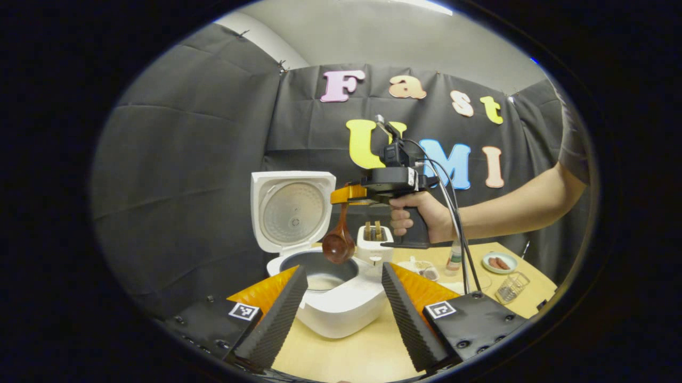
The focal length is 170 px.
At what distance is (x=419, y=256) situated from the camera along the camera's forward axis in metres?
0.737

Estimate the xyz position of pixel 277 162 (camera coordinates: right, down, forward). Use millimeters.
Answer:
(-378, -220, 944)

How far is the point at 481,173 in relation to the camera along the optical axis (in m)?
0.798

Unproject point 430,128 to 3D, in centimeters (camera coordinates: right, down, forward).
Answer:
(54.3, -46.1, 85.8)

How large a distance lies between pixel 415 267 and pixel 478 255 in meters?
0.418

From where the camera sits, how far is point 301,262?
0.464m

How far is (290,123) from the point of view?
0.929m

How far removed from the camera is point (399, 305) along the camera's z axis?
3.26 inches

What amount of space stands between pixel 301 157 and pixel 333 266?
699 mm

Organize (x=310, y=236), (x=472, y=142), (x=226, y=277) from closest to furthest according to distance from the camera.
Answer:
(x=310, y=236)
(x=226, y=277)
(x=472, y=142)

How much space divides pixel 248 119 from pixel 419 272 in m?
1.208

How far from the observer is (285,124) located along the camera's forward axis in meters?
0.928

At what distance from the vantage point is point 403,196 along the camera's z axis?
0.871ft

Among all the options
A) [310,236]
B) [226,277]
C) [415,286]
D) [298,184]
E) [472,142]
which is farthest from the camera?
[472,142]

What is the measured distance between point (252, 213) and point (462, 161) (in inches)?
43.08

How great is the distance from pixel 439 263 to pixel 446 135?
0.825 metres

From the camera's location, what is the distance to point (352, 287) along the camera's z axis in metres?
0.277

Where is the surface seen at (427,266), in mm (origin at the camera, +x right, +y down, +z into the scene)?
(385, 362, 629)

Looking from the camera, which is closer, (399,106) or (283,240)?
(283,240)

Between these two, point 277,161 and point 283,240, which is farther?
point 277,161

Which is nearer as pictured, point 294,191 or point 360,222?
point 294,191

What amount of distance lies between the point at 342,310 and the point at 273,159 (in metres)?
0.954

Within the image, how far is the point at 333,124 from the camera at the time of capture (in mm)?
923
